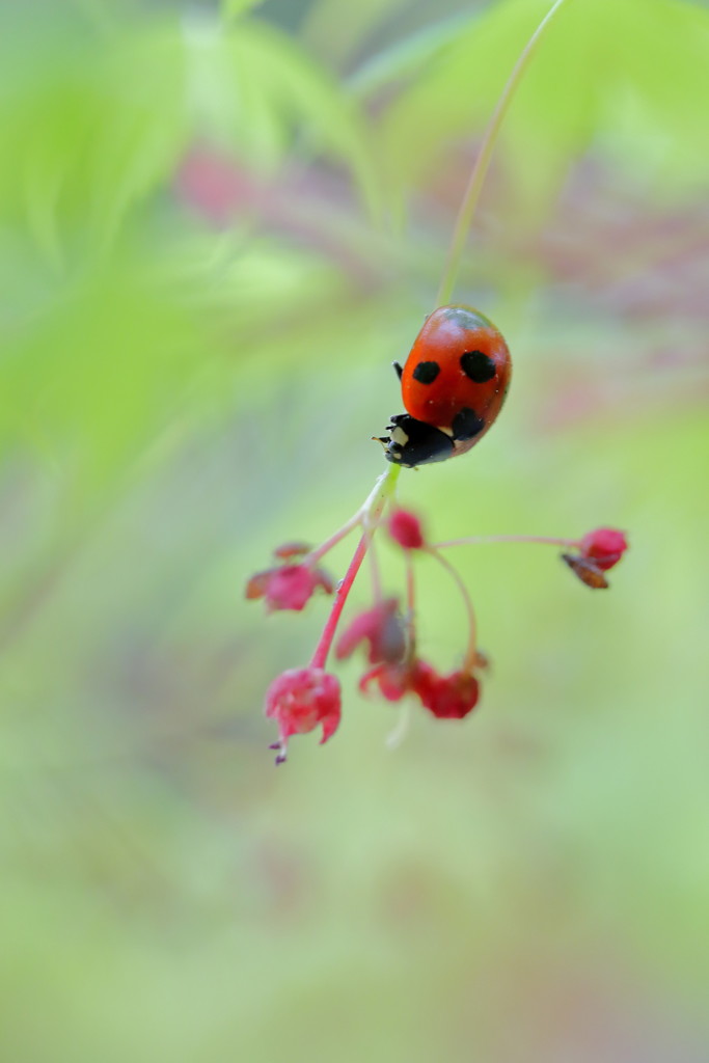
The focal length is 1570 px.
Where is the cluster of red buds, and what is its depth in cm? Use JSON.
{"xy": [389, 619], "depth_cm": 6.5}
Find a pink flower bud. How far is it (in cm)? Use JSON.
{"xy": [303, 705], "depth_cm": 6.1}
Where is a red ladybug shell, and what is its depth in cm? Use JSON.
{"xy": [457, 373], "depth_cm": 6.3}
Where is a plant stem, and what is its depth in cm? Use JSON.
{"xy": [357, 559], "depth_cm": 6.0}
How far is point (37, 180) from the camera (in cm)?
7.8
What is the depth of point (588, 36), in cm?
7.5
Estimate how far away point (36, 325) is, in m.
0.079
